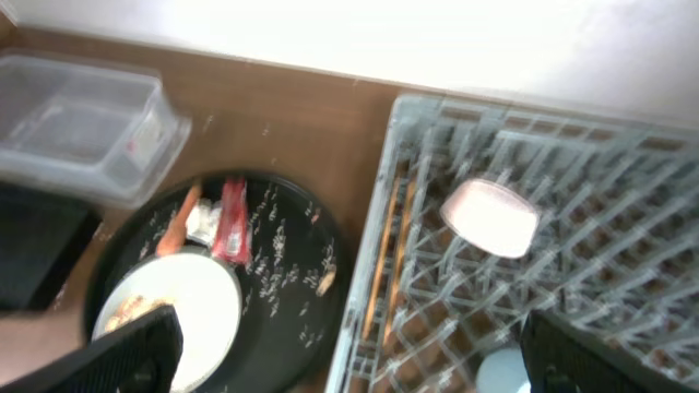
1. Need the left-right offset of the round tray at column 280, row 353 wrt the fingertips.
Left by 8.6 centimetres
2. How far forward, along the gripper's axis, is the round tray from the tips of the jaws?
~25.3 centimetres
